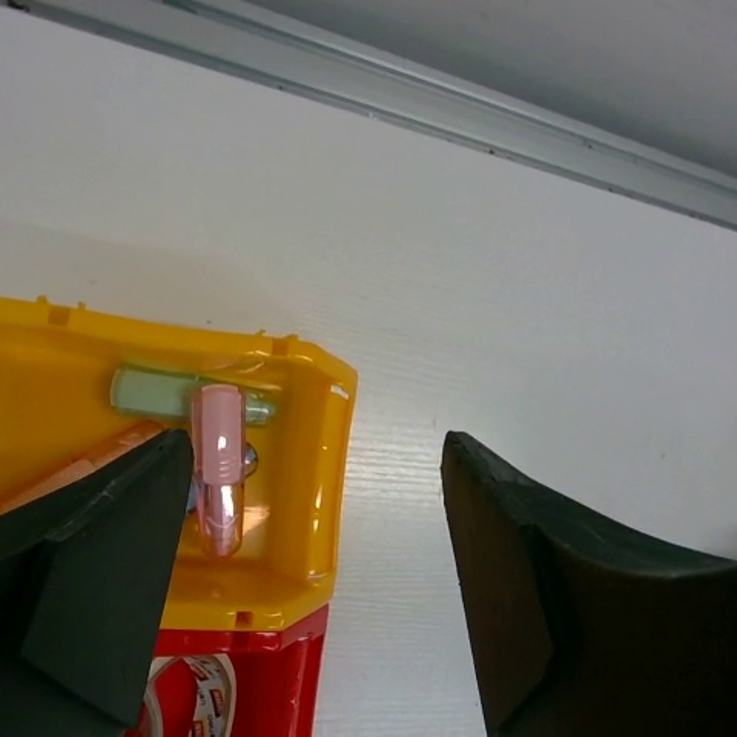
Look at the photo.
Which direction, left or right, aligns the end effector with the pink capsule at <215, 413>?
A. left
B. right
A
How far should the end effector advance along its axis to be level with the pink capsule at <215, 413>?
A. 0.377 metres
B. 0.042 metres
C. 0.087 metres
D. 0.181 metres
C
